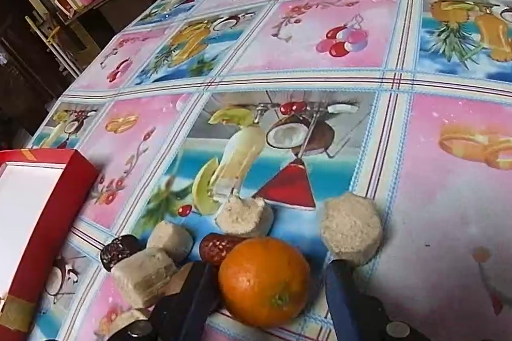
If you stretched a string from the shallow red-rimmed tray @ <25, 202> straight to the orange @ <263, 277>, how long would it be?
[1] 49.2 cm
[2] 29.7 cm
2
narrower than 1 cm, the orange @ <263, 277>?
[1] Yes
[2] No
2
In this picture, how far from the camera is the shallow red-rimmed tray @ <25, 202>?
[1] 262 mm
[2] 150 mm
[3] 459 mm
1
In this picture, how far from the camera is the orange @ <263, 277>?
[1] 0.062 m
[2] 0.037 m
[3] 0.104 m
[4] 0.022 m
3
